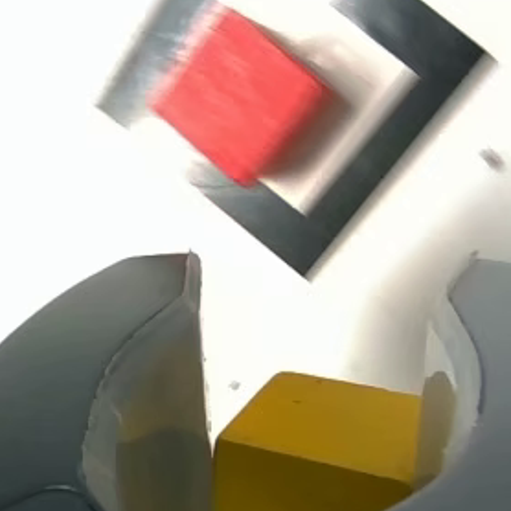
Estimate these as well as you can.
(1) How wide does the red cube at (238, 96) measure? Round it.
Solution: 4 centimeters
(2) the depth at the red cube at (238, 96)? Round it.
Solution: 22 centimeters
